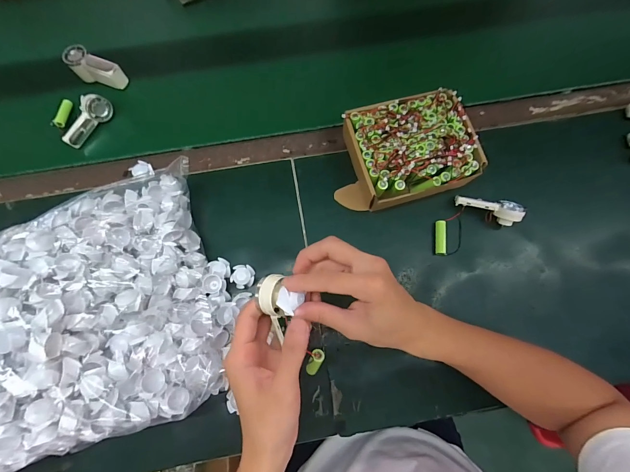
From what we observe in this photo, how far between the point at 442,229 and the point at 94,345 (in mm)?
468

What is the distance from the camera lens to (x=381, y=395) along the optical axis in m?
0.412

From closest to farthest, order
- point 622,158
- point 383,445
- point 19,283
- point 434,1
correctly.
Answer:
point 19,283 < point 383,445 < point 622,158 < point 434,1

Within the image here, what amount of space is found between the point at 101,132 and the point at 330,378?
54.1cm

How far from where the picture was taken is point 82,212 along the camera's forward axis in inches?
14.98

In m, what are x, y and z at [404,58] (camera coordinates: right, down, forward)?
(0.189, -0.374, 0.651)

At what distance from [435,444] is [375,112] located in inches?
18.75

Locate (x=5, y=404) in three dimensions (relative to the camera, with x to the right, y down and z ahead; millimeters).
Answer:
(-301, 165, 300)

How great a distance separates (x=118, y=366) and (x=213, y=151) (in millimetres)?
329

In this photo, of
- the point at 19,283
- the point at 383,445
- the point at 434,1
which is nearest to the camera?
the point at 19,283

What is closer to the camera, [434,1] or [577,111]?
[577,111]

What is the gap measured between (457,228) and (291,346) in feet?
1.061

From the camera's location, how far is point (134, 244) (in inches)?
15.24

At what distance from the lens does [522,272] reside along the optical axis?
0.441 m

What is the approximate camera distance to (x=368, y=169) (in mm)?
427

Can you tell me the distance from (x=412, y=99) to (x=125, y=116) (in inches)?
19.49

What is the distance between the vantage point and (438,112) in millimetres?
447

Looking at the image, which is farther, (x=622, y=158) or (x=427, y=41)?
(x=427, y=41)

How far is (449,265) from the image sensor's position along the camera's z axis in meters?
0.444

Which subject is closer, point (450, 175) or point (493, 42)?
point (450, 175)

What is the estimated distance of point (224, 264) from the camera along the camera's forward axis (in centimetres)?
43.4

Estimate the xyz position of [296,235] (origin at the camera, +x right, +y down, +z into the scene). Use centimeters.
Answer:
(-2.8, 0.0, 47.2)

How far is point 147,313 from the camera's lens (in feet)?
1.239
